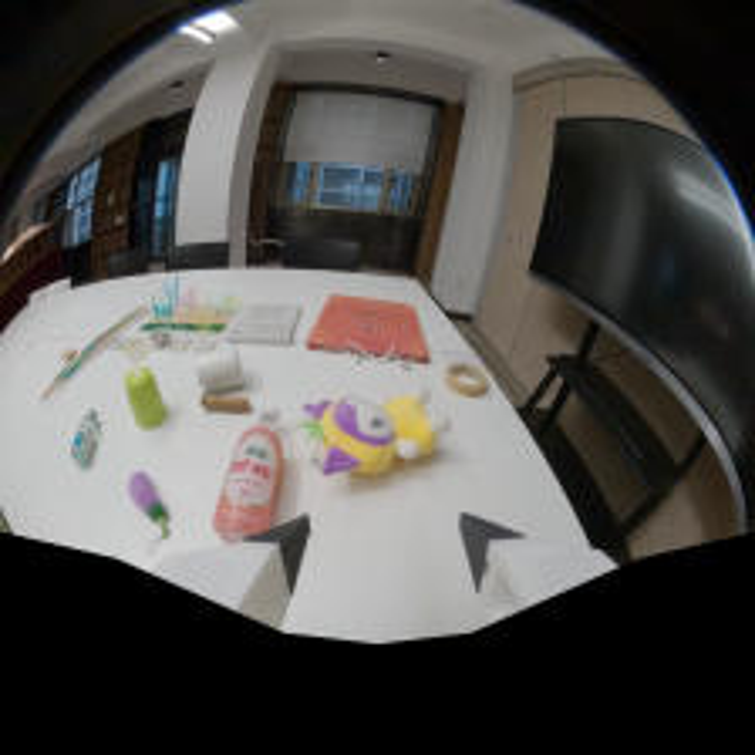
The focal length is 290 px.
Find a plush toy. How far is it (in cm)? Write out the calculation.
Pixel: (362, 436)
Opposite edges: (323, 439), (450, 425)
Span in the image = sqrt((450 - 323)^2 + (439 - 425)^2) = 128 px
Actual span ≈ 17.9 cm
Depth = focal length * actual span / span in the image = 290 * 17.9 / 128 = 40.6 cm
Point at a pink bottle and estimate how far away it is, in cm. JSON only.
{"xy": [247, 500], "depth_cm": 27.6}
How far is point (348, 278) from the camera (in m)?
1.265
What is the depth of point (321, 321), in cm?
78.3
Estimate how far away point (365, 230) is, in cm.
445.6
